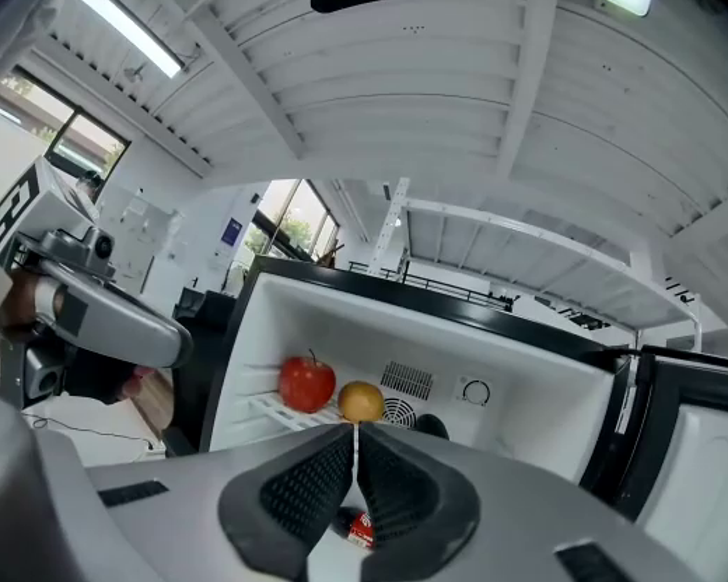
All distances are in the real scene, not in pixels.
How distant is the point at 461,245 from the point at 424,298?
1.087 meters

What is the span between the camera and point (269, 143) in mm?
1992

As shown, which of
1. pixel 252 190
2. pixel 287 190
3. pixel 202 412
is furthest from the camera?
pixel 287 190

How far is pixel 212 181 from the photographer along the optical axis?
8.418ft

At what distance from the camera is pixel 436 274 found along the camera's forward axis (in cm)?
535.2

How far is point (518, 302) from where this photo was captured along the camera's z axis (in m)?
4.877

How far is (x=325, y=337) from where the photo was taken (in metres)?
0.391

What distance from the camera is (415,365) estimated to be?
0.349 m

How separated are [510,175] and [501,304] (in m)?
4.974

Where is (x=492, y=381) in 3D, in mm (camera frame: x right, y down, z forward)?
(216, 145, 303)

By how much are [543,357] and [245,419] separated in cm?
34.3

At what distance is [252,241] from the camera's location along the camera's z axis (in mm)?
3973

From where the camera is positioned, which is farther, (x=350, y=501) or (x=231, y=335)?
(x=350, y=501)

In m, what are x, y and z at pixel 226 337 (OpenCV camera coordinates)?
(-0.166, 0.053, 0.222)

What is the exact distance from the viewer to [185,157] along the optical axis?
7.120 ft

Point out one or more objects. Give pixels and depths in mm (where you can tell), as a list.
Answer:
- red apple [305, 382]: 244 mm
- red can [360, 526]
- orange [360, 402]: 253 mm

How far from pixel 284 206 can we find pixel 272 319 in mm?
4955

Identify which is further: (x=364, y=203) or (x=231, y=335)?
(x=364, y=203)
